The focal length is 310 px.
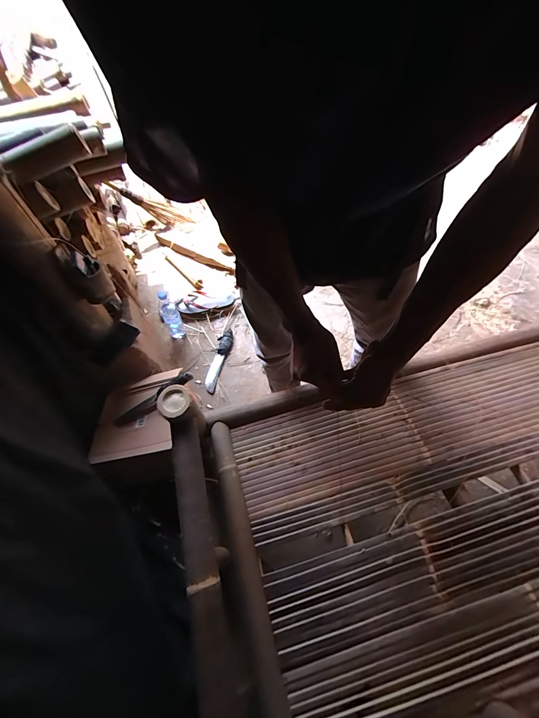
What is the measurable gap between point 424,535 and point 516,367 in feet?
1.787

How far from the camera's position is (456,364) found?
838 millimetres

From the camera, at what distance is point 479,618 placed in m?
0.570

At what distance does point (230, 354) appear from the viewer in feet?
4.184

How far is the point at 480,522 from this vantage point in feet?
2.112

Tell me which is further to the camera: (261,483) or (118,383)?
(118,383)

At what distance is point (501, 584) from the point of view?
1.963ft

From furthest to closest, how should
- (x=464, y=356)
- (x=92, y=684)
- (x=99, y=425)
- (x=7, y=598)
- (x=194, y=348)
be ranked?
(x=194, y=348) → (x=99, y=425) → (x=464, y=356) → (x=92, y=684) → (x=7, y=598)

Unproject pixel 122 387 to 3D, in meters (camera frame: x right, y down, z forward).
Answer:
(-0.501, 0.097, 1.052)

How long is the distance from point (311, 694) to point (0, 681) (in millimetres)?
470

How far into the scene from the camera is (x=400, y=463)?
71.8 centimetres

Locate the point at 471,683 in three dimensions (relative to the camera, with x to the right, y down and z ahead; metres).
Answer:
(0.342, 0.550, 0.523)

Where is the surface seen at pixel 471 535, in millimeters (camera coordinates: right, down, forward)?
(417, 365, 636)

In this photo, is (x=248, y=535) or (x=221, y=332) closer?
(x=248, y=535)

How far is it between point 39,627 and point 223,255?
142.1cm

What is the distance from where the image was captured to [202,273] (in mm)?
1507

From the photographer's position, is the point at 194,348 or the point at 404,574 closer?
the point at 404,574

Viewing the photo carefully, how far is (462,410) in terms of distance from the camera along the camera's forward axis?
2.591 feet

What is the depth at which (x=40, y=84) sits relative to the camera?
5.532ft

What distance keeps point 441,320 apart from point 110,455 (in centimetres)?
87.8

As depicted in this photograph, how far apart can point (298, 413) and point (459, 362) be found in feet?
1.525

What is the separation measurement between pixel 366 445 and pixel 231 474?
32.9 centimetres

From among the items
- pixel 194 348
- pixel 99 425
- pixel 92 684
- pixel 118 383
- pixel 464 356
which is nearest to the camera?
pixel 92 684
